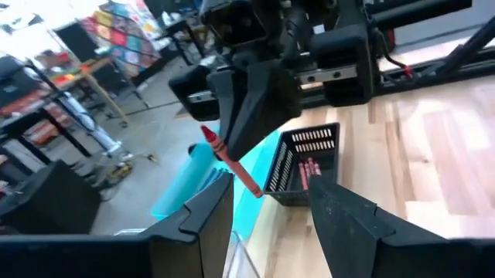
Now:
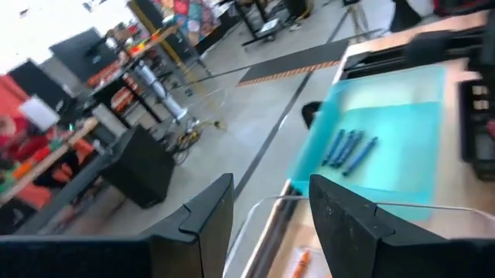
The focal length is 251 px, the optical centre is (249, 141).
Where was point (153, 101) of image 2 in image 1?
[82, 133]
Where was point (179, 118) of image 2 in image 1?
[110, 151]
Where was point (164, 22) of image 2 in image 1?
[98, 52]
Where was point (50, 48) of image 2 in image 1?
out of view
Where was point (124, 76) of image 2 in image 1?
[47, 107]
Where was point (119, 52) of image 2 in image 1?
[41, 82]
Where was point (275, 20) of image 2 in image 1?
[213, 57]
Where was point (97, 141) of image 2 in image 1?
[3, 181]
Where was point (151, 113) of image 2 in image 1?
[78, 146]
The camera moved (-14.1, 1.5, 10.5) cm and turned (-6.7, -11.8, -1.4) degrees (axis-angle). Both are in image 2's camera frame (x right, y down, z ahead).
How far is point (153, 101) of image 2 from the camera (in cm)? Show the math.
Match in image 1: (82, 133)
Lens distortion: small
Without the rotation = (82, 133) rotated by (6.7, 11.8, 1.4) degrees = (148, 103)
Parallax in x = 148 - 153 = -5 px, too small to triangulate
Depth: about 389.0 cm
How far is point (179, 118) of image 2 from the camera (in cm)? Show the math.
Match in image 1: (110, 151)
Lens distortion: small
Without the rotation = (110, 151) rotated by (6.7, 11.8, 1.4) degrees = (171, 119)
Parallax in x = 171 - 179 = -8 px, too small to triangulate
Depth: about 350.3 cm
